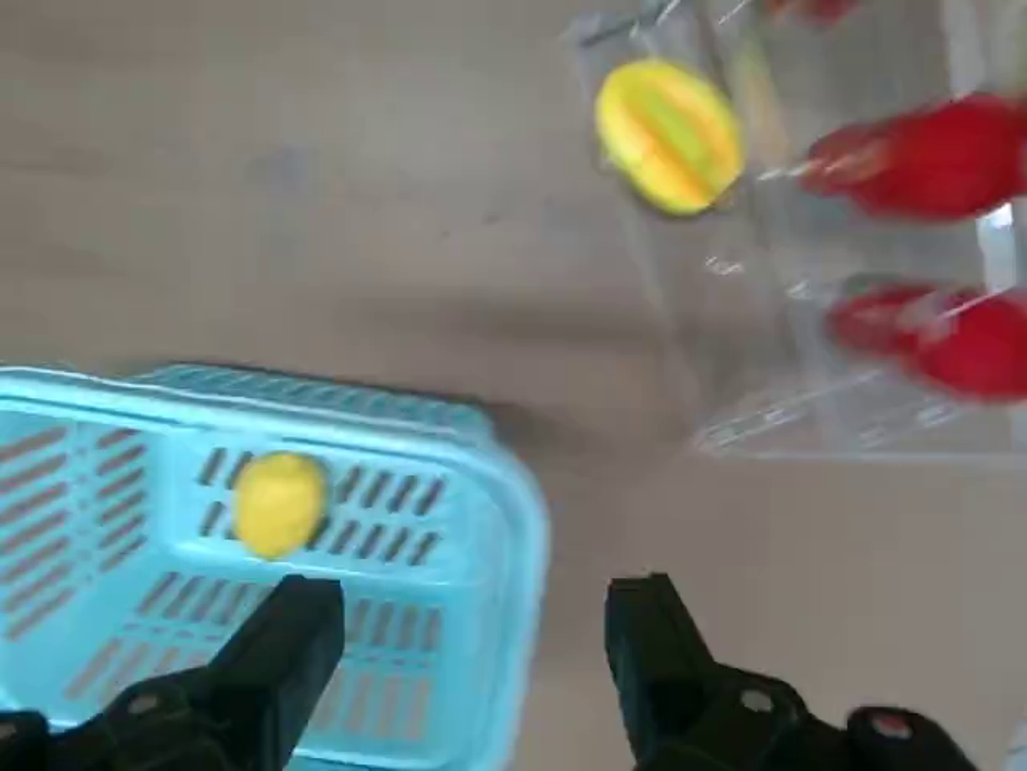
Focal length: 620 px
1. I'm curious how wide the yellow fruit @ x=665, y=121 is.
Maybe 4.0 inches.
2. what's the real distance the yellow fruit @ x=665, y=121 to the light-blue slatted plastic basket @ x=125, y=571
19.5 inches
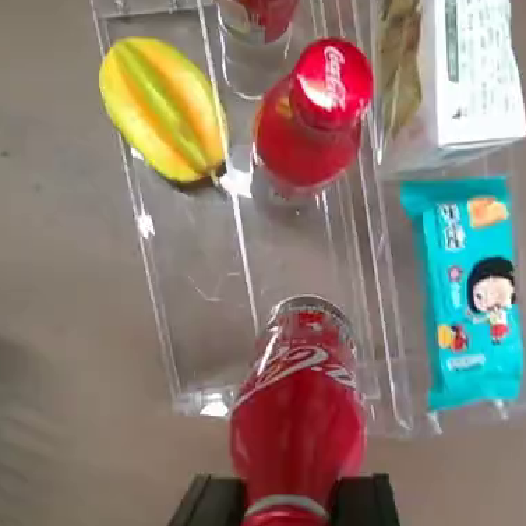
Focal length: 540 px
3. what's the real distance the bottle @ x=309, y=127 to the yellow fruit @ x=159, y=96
8.0 inches
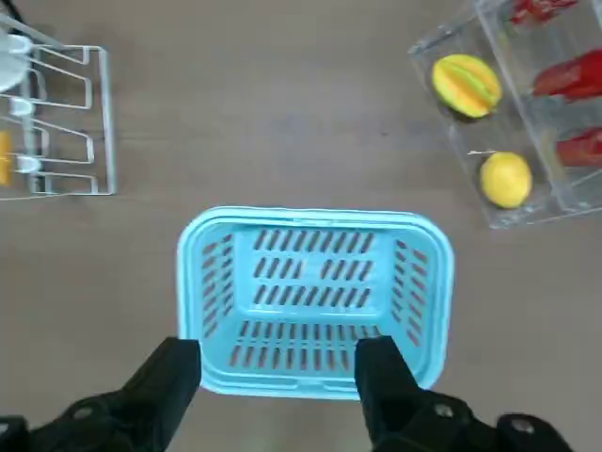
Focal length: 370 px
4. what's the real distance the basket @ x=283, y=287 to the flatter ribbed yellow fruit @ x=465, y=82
16.3 inches
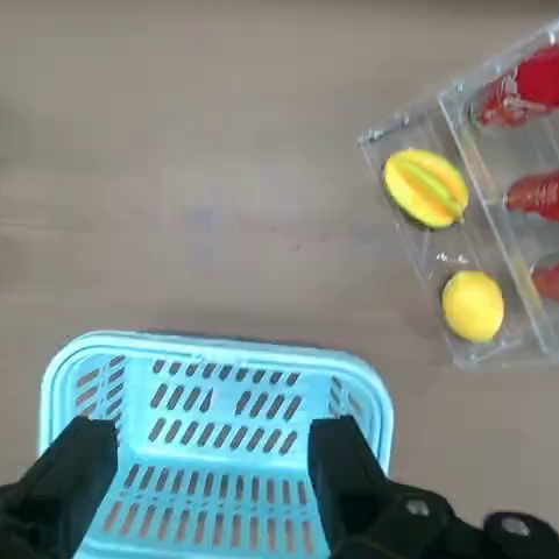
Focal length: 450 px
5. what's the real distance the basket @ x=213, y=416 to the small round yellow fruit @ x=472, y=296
13.8 inches
